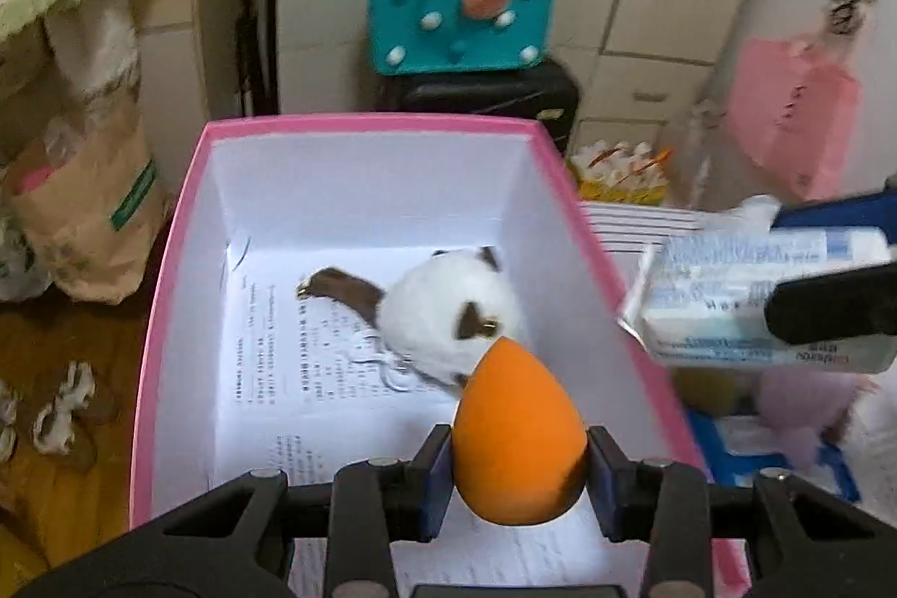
Which would the camera see as farther away: the black suitcase or the white plush? Answer: The black suitcase
In the real world, how wide is the sponge? Answer: 1.5 inches
Measure longest side of the sponge. Answer: 2.1 inches
How far is the pink box from where the picture was taken? Answer: 11.2 inches
